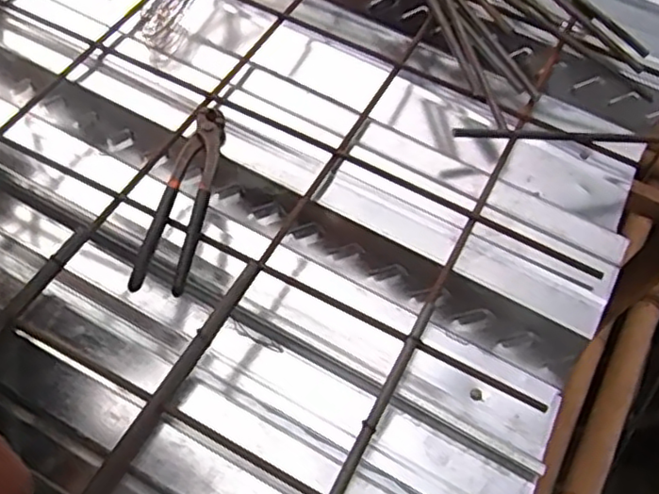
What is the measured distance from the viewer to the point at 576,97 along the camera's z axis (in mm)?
810

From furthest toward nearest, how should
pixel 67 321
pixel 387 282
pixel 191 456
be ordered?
pixel 387 282 → pixel 67 321 → pixel 191 456

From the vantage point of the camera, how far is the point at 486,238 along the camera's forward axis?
63.6cm

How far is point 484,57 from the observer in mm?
760

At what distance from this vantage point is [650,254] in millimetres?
1273

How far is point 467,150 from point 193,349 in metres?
0.489

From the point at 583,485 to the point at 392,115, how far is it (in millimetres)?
1160

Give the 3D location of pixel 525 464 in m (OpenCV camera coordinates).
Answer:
(0.171, 0.189, 0.559)

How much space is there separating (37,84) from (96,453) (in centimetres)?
45.2

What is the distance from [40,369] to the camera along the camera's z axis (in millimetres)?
541

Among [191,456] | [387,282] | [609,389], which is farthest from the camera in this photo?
[609,389]

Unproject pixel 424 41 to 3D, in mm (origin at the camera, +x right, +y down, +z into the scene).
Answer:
(123, -265, 835)

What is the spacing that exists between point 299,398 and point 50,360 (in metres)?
0.218

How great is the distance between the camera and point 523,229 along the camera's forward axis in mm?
645

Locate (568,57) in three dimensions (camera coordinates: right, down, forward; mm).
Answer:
(292, -232, 784)

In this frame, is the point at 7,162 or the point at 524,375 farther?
the point at 7,162

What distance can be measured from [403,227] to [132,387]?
1.000ft

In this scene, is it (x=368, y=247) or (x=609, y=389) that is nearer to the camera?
(x=368, y=247)

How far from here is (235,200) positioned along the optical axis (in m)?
0.698

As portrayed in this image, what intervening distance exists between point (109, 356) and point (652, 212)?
3.551 ft

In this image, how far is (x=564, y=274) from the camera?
0.619 metres

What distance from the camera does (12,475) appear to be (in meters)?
0.403

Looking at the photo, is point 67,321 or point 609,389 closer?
point 67,321
